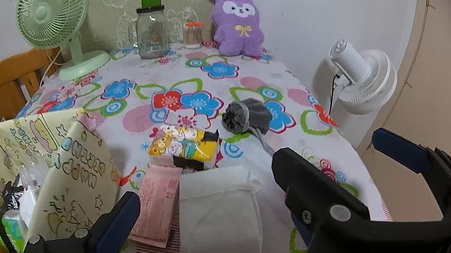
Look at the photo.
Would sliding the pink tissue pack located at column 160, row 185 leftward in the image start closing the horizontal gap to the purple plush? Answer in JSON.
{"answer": "no"}

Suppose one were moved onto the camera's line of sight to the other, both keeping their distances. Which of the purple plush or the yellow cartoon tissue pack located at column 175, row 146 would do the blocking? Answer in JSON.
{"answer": "the yellow cartoon tissue pack"}

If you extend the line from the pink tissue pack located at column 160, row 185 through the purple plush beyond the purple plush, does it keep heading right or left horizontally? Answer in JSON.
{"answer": "right"}

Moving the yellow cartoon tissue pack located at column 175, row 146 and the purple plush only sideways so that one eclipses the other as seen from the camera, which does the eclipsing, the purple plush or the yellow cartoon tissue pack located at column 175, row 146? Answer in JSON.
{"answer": "the yellow cartoon tissue pack"}

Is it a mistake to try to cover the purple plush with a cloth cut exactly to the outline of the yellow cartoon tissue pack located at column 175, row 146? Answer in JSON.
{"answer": "yes"}

